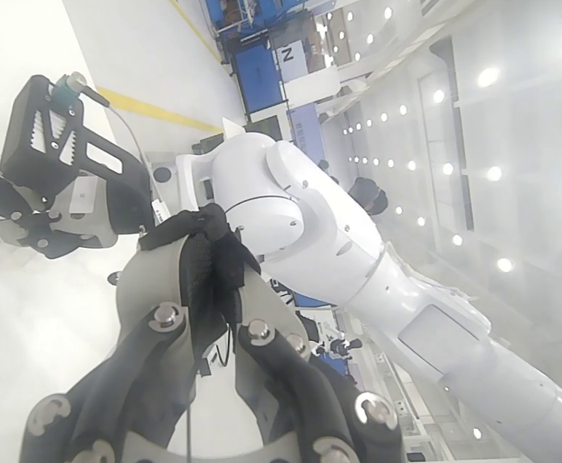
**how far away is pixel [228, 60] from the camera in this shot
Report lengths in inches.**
222.5

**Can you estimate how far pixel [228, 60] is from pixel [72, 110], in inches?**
244.6

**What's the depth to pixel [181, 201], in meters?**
0.265

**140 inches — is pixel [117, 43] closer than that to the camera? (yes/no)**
Yes.

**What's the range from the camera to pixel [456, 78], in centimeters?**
546.9

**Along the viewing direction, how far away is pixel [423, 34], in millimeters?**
5548

